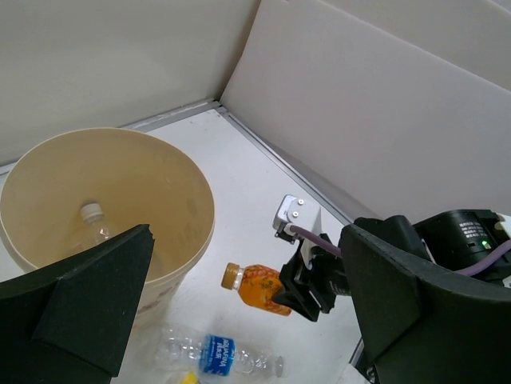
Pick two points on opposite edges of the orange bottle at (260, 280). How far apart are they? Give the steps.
Physical size ~ 6.2 cm
Opposite edges: (253, 305), (265, 266)
Size in pixels = sqrt((265 - 253)**2 + (305 - 266)**2) = 41 px
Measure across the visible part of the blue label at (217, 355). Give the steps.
Physical size ~ 5.1 cm
Opposite edges: (201, 352), (233, 359)
Size in pixels = sqrt((233 - 201)**2 + (359 - 352)**2) = 33 px
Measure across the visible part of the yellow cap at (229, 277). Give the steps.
Physical size ~ 3.9 cm
Opposite edges: (226, 288), (234, 263)
Size in pixels = sqrt((234 - 226)**2 + (288 - 263)**2) = 26 px
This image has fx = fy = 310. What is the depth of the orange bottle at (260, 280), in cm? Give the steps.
Depth = focal length * physical size / size in pixels = 310 * 6.2 / 41 = 46.9 cm
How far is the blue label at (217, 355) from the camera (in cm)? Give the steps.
Depth = focal length * physical size / size in pixels = 310 * 5.1 / 33 = 47.9 cm
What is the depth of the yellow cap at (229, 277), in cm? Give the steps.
Depth = focal length * physical size / size in pixels = 310 * 3.9 / 26 = 46.5 cm
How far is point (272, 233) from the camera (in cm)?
74.2
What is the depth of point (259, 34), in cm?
88.0
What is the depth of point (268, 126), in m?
0.977
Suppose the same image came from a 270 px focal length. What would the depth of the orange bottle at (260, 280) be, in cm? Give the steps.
Depth = focal length * physical size / size in pixels = 270 * 6.2 / 41 = 40.8 cm
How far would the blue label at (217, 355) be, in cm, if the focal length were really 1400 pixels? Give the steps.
Depth = focal length * physical size / size in pixels = 1400 * 5.1 / 33 = 216.4 cm
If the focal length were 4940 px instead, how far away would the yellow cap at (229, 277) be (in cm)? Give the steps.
Depth = focal length * physical size / size in pixels = 4940 * 3.9 / 26 = 741.0 cm
